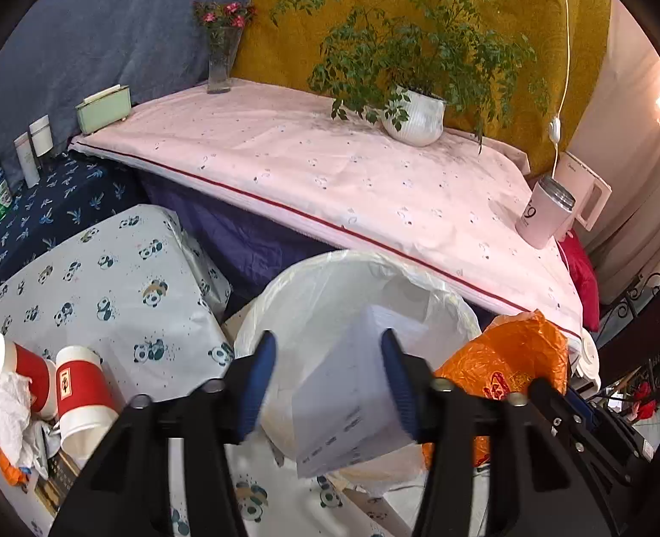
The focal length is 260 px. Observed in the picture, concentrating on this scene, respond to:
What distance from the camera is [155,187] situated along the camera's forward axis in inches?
24.26

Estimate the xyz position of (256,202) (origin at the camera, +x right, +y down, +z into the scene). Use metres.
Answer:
(-0.099, -0.089, 0.339)

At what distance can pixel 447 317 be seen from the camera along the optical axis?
0.292 m

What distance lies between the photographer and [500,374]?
0.145m

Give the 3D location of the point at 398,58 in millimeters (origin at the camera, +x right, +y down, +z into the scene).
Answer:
(165, -502, 467)

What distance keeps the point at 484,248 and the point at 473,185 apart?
24.8 centimetres

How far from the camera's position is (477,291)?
28.9 centimetres

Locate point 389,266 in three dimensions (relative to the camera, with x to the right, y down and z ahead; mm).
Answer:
(73, -3, 313)

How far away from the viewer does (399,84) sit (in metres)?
0.517

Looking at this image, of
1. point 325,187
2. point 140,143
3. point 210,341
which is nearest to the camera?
point 210,341

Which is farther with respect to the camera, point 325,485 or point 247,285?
point 247,285

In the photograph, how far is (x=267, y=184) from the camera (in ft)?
1.103

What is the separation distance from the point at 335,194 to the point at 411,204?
12.2cm

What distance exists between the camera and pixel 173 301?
244 millimetres

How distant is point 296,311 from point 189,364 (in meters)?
0.149

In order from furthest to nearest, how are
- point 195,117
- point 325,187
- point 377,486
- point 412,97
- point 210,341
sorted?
point 195,117 > point 412,97 > point 325,187 > point 210,341 > point 377,486

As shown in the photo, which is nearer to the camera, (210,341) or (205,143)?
(210,341)

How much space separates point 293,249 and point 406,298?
1.183 ft

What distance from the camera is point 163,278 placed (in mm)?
258

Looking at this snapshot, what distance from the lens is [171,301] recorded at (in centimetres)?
24.3

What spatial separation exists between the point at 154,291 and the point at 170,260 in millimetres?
49

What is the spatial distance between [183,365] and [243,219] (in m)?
0.444

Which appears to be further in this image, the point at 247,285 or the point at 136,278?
the point at 247,285
